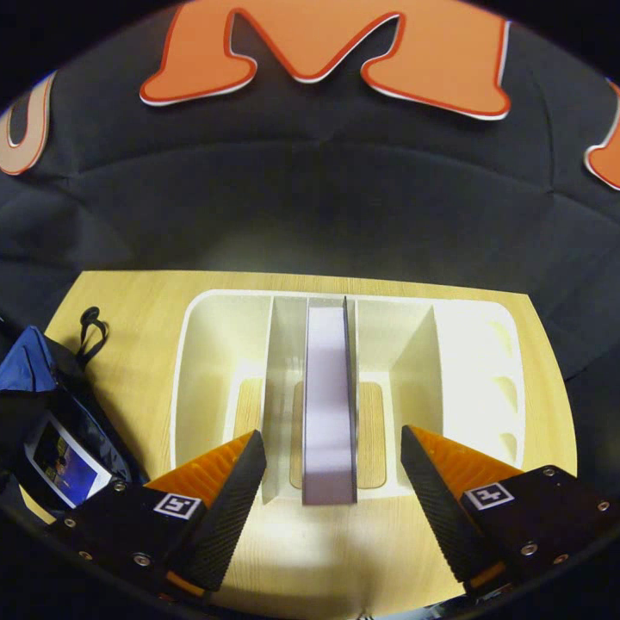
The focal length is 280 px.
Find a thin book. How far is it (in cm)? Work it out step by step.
Pixel: (328, 406)
Opposite edges: (303, 401), (356, 401)
Size in pixels = 356 - 303 = 53 px
Actual size: about 3.2 cm
Depth = focal length * actual size / size in pixels = 280 * 3.2 / 53 = 16.9 cm
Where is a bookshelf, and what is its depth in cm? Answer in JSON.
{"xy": [474, 344], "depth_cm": 26.6}
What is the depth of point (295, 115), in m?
0.205
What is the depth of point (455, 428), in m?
0.226
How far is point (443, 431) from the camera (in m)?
0.223
